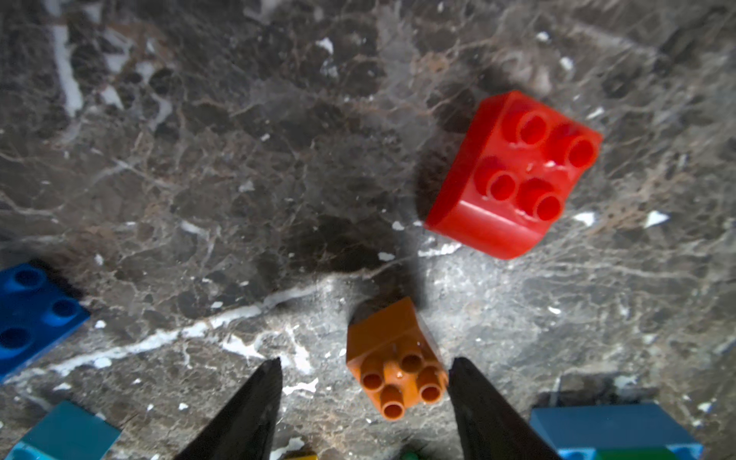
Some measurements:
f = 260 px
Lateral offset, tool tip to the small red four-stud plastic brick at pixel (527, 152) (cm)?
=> From here, 5.0 centimeters to the right.
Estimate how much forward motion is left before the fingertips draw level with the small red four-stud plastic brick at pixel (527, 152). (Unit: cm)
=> 1.5 centimeters ahead.
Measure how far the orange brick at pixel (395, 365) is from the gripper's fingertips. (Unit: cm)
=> It measures 1.3 centimeters.
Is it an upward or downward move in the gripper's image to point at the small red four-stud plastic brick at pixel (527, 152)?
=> The answer is up.
